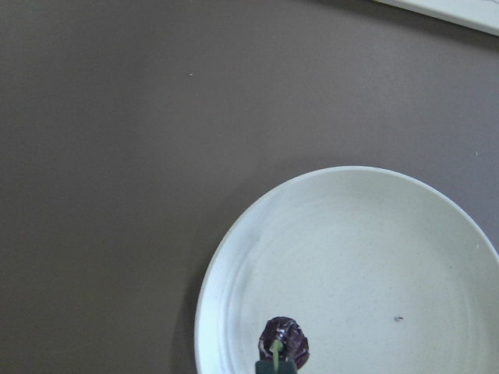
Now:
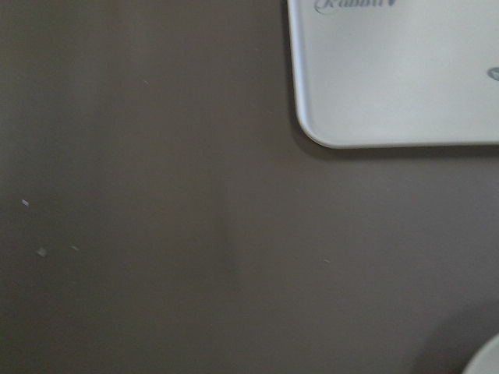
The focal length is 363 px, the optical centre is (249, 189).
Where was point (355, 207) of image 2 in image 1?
[220, 21]
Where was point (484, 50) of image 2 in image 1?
out of view
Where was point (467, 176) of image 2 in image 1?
[353, 27]
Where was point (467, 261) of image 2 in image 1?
[314, 105]
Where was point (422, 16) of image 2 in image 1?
out of view
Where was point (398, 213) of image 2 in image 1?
[263, 40]
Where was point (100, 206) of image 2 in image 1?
out of view
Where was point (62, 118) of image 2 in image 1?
out of view
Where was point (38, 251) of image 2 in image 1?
out of view
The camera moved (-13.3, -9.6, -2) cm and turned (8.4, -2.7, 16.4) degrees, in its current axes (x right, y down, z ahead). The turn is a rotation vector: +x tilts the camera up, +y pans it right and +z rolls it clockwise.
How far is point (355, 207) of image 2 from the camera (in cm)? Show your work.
Same point in image 1: (220, 21)
Lens distortion: small
Corrected for the turn = (220, 21) rotated by (-8.4, 2.7, -16.4) degrees = (202, 93)
Disparity in x = 202 - 355 = -153 px
Pixels from centre = 202 - 249 = -47 px
Depth = (focal length · move right - pixels from centre · move ahead) / disparity = (363 · (-13.3) - (-47) · (-2)) / (-153) = (-4827.9 - 94) / (-153) = -4921.9 / (-153) = 32.2 cm
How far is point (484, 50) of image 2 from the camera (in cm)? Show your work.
Same point in image 1: out of view, so can't triangulate
Estimated depth ≈ 37.5 cm
